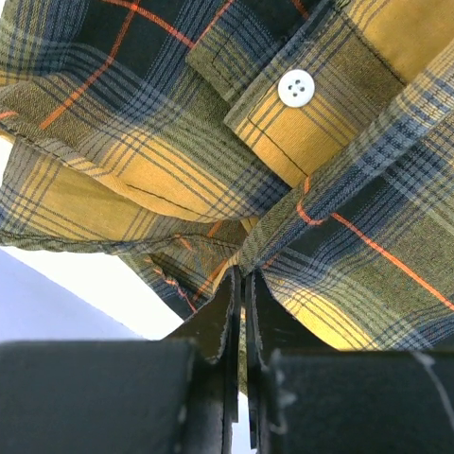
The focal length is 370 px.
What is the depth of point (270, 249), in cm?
13.7
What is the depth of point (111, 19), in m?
0.138
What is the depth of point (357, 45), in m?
0.125
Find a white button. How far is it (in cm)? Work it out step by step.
Location: (296, 84)
Edges: (296, 69), (296, 107)
Size in the image = 107 - 69 = 38 px
Actual size ≈ 1.3 cm
Distance = focal length × actual size / size in the image = 370 × 1.3 / 38 = 12.7 cm
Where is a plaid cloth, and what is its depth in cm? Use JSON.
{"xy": [385, 202], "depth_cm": 14.5}
